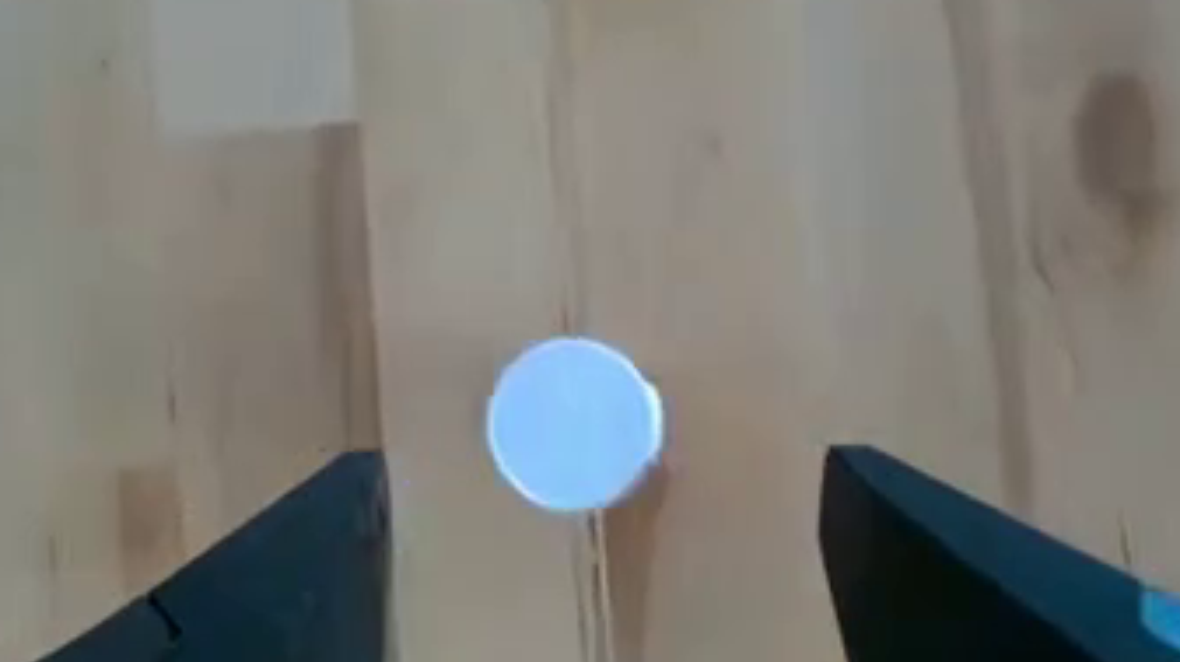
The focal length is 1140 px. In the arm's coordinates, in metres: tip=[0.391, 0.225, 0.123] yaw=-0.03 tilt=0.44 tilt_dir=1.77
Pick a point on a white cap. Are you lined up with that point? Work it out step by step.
White cap: at (575, 415)
Spot straight below the gripper: (630, 451)
Gap right in the picture ~ -0.008 m
Gap up in the picture ~ 0.006 m
Picture right, in the arm's axes = (cos(yaw), sin(yaw)) = (cos(-0.03), sin(-0.03)) = (1.000, -0.030)
Picture up, in the arm's axes = (-sin(yaw), cos(yaw)) = (0.030, 1.000)
Move = gap right * picture right + gap up * picture up = -0.008 * (1.000, -0.030) + 0.006 * (0.030, 1.000) = (-0.008, 0.006) m
Goal = tip + move = (0.391, 0.225) + (-0.008, 0.006) = (0.383, 0.231) m
Length of the move = sqrt((-0.008)**2 + 0.006**2) = 0.010 m
Lined up (within 0.02 m)? 0.010 < 0.02, so yes
